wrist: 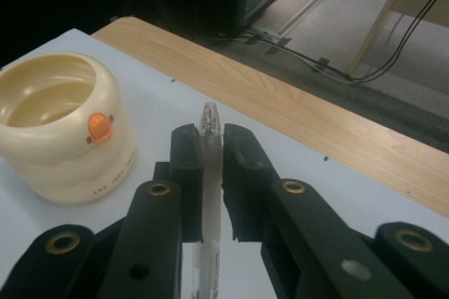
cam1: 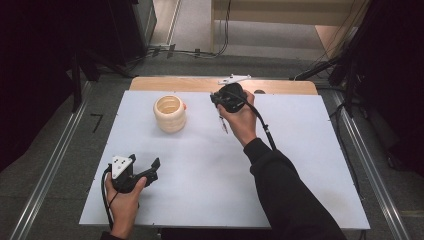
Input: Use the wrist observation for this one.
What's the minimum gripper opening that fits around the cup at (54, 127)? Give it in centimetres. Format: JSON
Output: {"answer_cm": 12.7}
